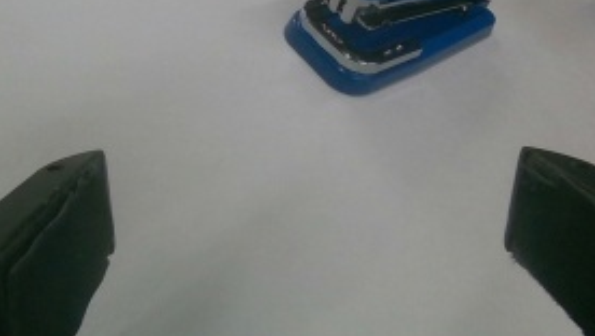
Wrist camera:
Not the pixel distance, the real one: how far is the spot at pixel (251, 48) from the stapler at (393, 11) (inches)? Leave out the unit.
2.8

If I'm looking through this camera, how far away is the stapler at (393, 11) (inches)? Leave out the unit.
9.0

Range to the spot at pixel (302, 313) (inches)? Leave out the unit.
6.1

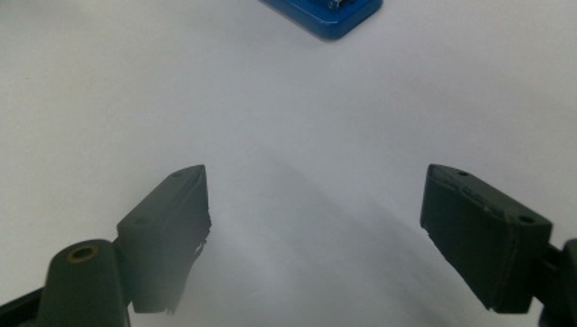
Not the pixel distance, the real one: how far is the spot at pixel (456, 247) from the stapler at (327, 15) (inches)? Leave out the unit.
5.5

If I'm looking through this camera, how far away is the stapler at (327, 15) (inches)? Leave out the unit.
6.5

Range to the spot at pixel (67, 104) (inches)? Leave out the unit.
7.0

